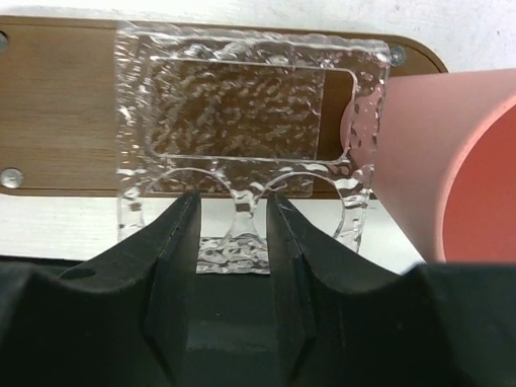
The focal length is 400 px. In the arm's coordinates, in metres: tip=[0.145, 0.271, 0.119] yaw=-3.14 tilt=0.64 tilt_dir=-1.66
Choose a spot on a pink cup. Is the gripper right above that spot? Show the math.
Pink cup: at (499, 168)
Going straight down, the gripper lands at: (231, 197)
Offset right in the picture ≈ 0.123 m
Offset up in the picture ≈ 0.005 m
Picture right, in the arm's axes = (cos(yaw), sin(yaw)) = (cos(-3.14), sin(-3.14)) = (-1.000, -0.002)
Picture up, in the arm's axes = (-sin(yaw), cos(yaw)) = (0.002, -1.000)
Move = offset right × picture right + offset up × picture up = 0.123 × (-1.000, -0.002) + 0.005 × (0.002, -1.000) = (-0.123, -0.005) m
Target = tip + move = (0.145, 0.271) + (-0.123, -0.005) = (0.022, 0.266) m
Length of the move = √((-0.123)² + (-0.005)²) = 0.123 m
Lined up (within 0.02 m)? 0.123 ≥ 0.02, so no
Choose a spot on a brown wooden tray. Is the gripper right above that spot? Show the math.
Brown wooden tray: at (29, 107)
Going straight down, the gripper lands at: (231, 197)
Offset right in the picture ≈ -0.108 m
Offset up in the picture ≈ 0.025 m
Picture right, in the arm's axes = (cos(yaw), sin(yaw)) = (cos(-3.14), sin(-3.14)) = (-1.000, -0.002)
Picture up, in the arm's axes = (-sin(yaw), cos(yaw)) = (0.002, -1.000)
Move = offset right × picture right + offset up × picture up = -0.108 × (-1.000, -0.002) + 0.025 × (0.002, -1.000) = (0.108, -0.025) m
Target = tip + move = (0.145, 0.271) + (0.108, -0.025) = (0.253, 0.246) m
Length of the move = √(0.108² + (-0.025)²) = 0.111 m
Lined up (within 0.02 m)? 0.111 ≥ 0.02, so no
